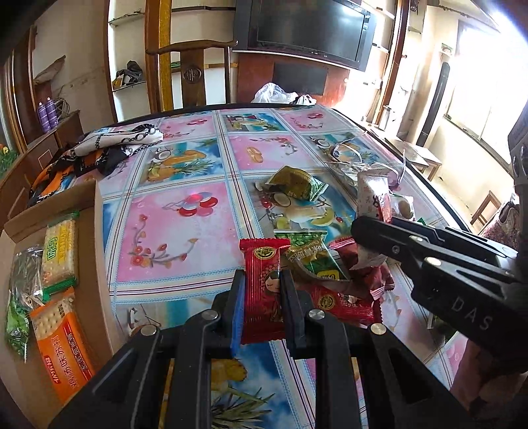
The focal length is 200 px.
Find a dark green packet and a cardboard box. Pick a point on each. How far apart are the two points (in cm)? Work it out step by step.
Dark green packet: pixel (294, 185), depth ≈ 24.2 cm
Cardboard box: pixel (96, 231), depth ≈ 14.5 cm
Offset in the image plane ≈ 20.4 cm
Depth offset = 24.2 − 14.5 = 9.7 cm
Distance = √(offset in the image plane² + depth offset²) = √(20.4² + 9.7²) = 22.6 cm
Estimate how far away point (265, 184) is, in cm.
26.0
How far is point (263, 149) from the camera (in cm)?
33.0
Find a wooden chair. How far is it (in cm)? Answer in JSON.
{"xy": [191, 66], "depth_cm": 74.6}
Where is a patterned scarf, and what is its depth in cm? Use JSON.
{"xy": [109, 145], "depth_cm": 26.8}
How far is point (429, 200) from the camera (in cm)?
27.0
